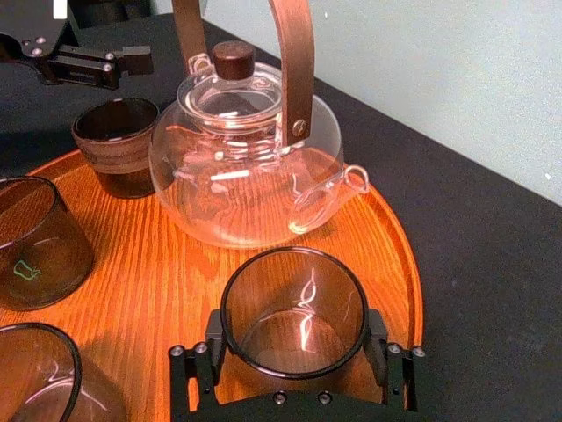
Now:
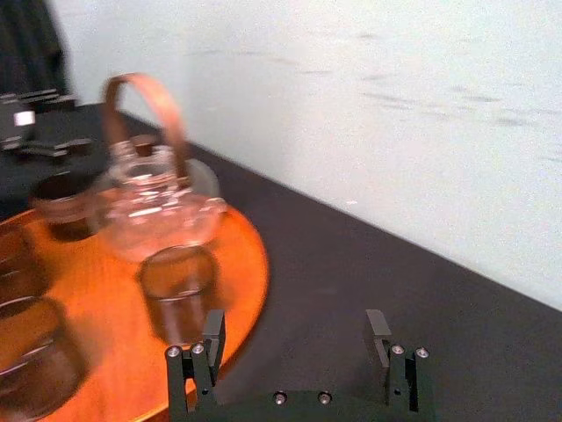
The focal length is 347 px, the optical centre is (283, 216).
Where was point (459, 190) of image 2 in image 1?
out of view
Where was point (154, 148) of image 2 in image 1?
[247, 65]
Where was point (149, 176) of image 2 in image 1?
[239, 114]
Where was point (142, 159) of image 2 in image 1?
[230, 84]
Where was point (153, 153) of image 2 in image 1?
[245, 75]
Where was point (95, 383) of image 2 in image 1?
out of view
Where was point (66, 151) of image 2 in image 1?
[119, 64]
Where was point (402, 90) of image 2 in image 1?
out of view
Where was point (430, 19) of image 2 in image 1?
out of view
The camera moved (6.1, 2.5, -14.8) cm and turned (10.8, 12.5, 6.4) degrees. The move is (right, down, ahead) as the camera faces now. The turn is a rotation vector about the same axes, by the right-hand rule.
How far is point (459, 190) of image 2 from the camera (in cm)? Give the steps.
Match in image 1: out of view, so can't triangulate
Depth ≈ 37.5 cm
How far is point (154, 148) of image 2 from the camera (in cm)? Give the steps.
Match in image 1: (247, 65)
Lens distortion: small
Without the rotation = (247, 65) rotated by (-10.8, -12.5, -6.4) degrees = (159, 141)
Parallax in y = 141 - 148 = -7 px, too small to triangulate
Depth ≈ 36.0 cm
